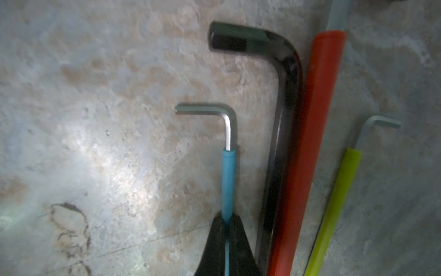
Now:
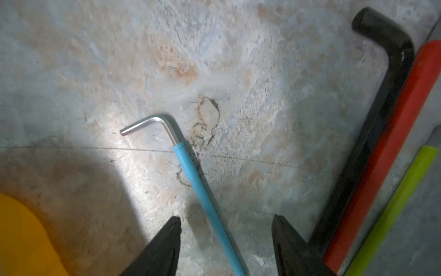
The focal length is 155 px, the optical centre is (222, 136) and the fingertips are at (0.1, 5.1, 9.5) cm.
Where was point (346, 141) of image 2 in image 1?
[257, 178]
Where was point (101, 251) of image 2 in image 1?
out of view
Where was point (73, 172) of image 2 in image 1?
out of view
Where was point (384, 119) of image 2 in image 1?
[286, 148]
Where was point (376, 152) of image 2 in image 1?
[290, 183]
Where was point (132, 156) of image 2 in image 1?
out of view
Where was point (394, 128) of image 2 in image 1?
[300, 153]
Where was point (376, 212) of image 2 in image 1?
[314, 227]
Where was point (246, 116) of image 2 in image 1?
[119, 202]
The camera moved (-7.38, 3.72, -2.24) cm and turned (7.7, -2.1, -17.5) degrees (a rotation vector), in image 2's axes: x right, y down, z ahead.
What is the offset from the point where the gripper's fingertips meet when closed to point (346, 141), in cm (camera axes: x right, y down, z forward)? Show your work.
In image 1: (257, 178)
Lens distortion: small
With the camera's turn undone = (257, 178) rotated by (-7.7, 2.1, 17.5) degrees = (246, 212)
Disparity in x = 246 − 346 = -100 px
Pixels from centre = 246 − 222 = 24 px
Depth = (focal length × move right − pixels from centre × move ahead) ÷ disparity = (155 × (-7.38) − 24 × (-2.24)) ÷ (-100) = (-1143.9 − (-53.76)) ÷ (-100) = -1090.14 ÷ (-100) = 10.9 cm
Right of the camera = (x − centre x) × depth ÷ focal length = (346 − 222) × 10.9 ÷ 155 = 8.7 cm
Down from the camera = (y − centre y) × depth ÷ focal length = (141 − 136) × 10.9 ÷ 155 = 0.4 cm
Offset = (right, down, depth) − fingertips = (8.7, 0.4, 10.9) − (0.1, 5.1, 9.5) = (8.6, -4.7, 1.4) cm
Is that point where the fingertips would close? no
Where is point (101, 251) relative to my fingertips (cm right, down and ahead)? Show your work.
In image 1: out of view, so can't triangulate
Depth ≈ 10.4 cm
Right of the camera ≈ -8.2 cm
Down from the camera ≈ 7.2 cm
Offset = (right, down, depth) − fingertips = (-8.2, 7.2, 10.4) − (0.1, 5.1, 9.5) = (-8.3, 2.1, 0.9) cm
Is that point where the fingertips would close? no
